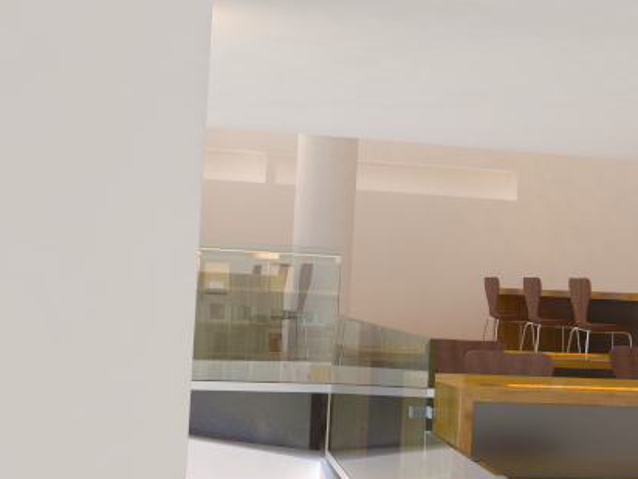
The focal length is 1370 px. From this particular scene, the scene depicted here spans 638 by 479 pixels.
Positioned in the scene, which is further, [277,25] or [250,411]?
[250,411]

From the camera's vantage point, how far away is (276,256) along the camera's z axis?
780cm

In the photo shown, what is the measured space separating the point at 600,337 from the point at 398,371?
585 centimetres

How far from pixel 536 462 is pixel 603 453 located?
0.83ft

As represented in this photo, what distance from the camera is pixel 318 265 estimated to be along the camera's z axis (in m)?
7.85

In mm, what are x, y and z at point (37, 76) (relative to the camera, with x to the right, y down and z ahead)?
(-231, -135, 1171)

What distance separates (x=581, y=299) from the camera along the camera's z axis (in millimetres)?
8751

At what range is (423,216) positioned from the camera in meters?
11.8

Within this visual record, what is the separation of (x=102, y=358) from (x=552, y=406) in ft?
12.5

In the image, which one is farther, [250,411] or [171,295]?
[250,411]

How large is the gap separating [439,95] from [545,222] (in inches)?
393

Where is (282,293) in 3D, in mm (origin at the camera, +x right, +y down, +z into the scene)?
(-200, 305, 7800)

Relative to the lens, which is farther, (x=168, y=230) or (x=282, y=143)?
(x=282, y=143)

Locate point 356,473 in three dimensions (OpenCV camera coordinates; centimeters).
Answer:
(18, 110, 648)

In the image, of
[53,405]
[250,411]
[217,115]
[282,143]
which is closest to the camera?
[53,405]

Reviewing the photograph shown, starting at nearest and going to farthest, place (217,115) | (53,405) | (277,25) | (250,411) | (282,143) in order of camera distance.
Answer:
(53,405)
(277,25)
(217,115)
(250,411)
(282,143)

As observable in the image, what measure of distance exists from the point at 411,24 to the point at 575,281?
746cm

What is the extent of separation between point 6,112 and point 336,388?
645cm

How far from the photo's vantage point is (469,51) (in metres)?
1.71

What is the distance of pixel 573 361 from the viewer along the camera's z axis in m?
7.31

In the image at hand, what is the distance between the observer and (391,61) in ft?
5.98

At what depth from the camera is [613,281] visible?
12.0 m

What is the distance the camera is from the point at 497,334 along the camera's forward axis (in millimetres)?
11298
